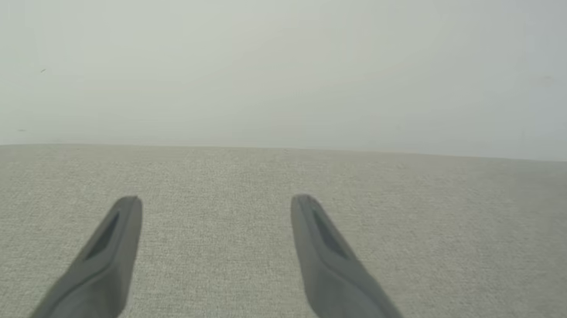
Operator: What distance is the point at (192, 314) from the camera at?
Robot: 23.5 centimetres
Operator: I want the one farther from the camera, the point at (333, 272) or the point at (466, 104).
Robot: the point at (466, 104)
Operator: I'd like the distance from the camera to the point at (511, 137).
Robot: 76.1 centimetres
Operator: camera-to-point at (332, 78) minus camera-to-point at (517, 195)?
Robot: 24.0 centimetres
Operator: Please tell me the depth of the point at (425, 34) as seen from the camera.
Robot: 65.2 centimetres
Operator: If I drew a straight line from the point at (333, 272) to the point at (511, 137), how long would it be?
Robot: 80.0 centimetres
